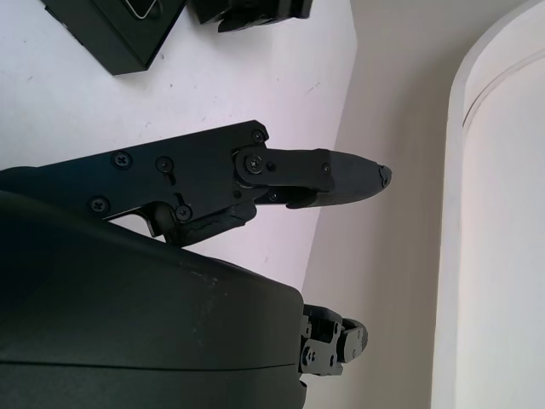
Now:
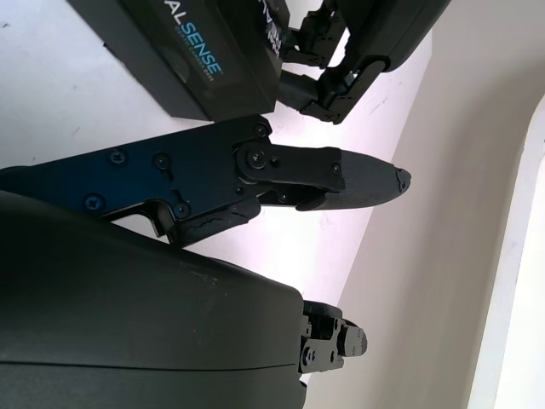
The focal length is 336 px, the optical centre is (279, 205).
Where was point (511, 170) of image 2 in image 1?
[443, 144]
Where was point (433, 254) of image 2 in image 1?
[387, 227]
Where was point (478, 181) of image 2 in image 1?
[417, 158]
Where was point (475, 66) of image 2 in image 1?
[400, 60]
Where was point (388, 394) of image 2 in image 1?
[365, 363]
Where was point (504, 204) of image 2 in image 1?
[442, 173]
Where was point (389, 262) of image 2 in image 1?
[349, 240]
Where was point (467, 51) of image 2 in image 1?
[391, 48]
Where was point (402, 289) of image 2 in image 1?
[364, 263]
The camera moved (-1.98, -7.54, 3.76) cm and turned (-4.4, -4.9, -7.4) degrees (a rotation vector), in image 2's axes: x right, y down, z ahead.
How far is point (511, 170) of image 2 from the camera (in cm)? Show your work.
Same point in image 1: (443, 144)
Lens distortion: small
Corrected for the turn = (443, 144) rotated by (4.4, 4.9, 7.4) degrees = (492, 138)
Shift in y = 138 - 170 = -32 px
Pixels from centre = 138 - 205 = -67 px
Depth = (focal length * move down - pixels from centre * move ahead) / shift = (336 * (-7.54) - (-67) * 3.76) / (-32) = (-2533.44 - (-251.92)) / (-32) = -2281.52 / (-32) = 71.3 cm
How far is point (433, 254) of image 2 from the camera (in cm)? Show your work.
Same point in image 1: (387, 227)
Lens distortion: small
Corrected for the turn = (387, 227) rotated by (4.4, 4.9, 7.4) degrees = (417, 217)
Shift in y = 217 - 254 = -37 px
Pixels from centre = 217 - 205 = 12 px
Depth = (focal length * move down - pixels from centre * move ahead) / shift = (336 * (-7.54) - 12 * 3.76) / (-37) = (-2533.44 - 45.12) / (-37) = -2578.56 / (-37) = 69.7 cm
